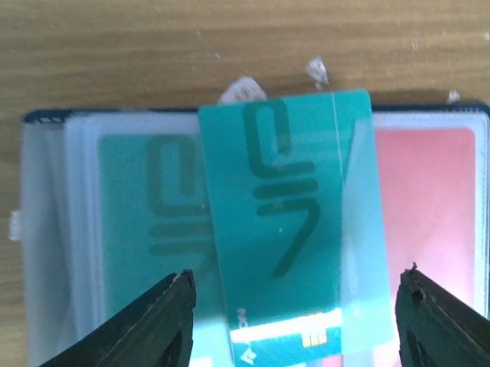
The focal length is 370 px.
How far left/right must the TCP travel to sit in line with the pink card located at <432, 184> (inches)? right 1.8 in
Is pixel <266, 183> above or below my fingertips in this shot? above
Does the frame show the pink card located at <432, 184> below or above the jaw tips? above
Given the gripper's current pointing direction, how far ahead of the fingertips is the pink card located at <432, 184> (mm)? 35 mm
